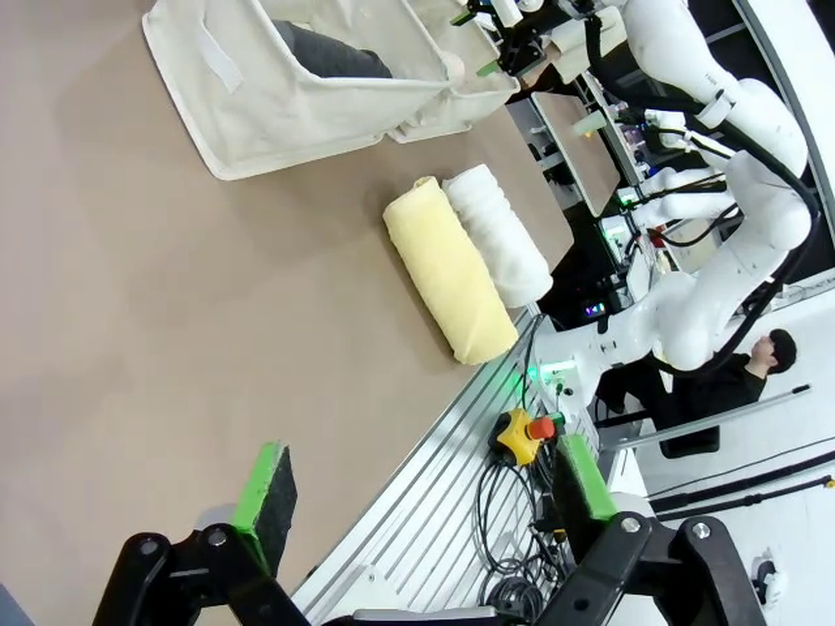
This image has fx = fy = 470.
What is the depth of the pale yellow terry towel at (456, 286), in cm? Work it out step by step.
Physical size ≈ 20.9 cm
Endpoints: (405, 193), (495, 356)
Size in pixels = √((495 - 405)² + (356 - 193)²) = 186 px
Depth = focal length · physical size / size in pixels = 470 · 20.9 / 186 = 52.8 cm
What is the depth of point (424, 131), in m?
0.663
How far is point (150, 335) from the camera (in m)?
0.300
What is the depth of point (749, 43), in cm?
291.2
